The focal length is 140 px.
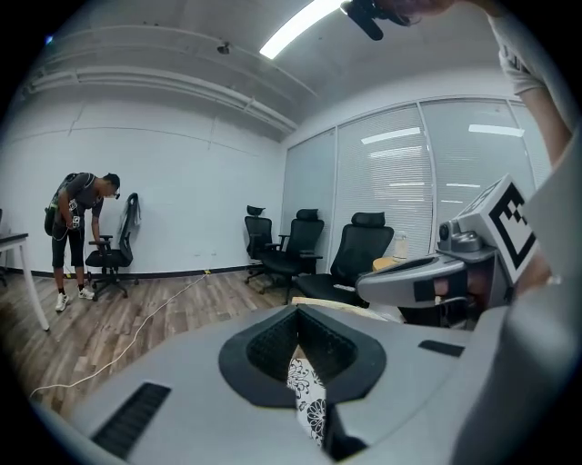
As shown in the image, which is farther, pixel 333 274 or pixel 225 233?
pixel 225 233

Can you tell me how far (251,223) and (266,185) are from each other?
0.773 m

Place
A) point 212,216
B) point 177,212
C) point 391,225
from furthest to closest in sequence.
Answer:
point 212,216, point 177,212, point 391,225

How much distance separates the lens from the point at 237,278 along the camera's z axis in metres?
1.939

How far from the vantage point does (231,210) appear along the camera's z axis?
2028mm

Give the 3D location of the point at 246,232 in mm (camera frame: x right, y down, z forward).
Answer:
(-767, -47, 2250)

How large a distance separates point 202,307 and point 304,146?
8.316ft

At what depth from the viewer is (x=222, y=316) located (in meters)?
1.063

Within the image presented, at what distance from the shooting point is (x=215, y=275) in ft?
6.235

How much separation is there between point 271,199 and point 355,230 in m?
1.658

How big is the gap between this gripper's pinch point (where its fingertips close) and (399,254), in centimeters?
82.1

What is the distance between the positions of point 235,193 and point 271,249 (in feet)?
3.447

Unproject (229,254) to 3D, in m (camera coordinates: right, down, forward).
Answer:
(-1.021, 0.325, 2.108)

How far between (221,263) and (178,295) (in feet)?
2.873

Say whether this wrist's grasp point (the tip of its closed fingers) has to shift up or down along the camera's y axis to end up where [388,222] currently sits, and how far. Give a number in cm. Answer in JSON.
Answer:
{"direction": "up", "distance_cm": 16.8}

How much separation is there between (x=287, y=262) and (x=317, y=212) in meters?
0.772

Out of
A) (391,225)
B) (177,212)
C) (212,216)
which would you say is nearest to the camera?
(391,225)

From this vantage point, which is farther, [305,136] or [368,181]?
[305,136]

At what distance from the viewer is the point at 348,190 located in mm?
1466

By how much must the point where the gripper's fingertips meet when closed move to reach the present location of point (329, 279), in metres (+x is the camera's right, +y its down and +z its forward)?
(0.324, 0.344, 1.059)

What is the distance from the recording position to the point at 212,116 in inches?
60.44

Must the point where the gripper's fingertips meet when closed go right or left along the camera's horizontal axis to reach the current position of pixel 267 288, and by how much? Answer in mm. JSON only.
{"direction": "left", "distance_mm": 330}

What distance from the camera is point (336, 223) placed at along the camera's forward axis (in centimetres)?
159.7

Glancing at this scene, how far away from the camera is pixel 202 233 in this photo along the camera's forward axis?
1.796 m

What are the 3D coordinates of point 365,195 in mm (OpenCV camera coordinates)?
(771, -417, 1328)

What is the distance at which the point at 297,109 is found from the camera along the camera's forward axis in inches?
79.59

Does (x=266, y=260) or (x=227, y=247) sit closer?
(x=266, y=260)
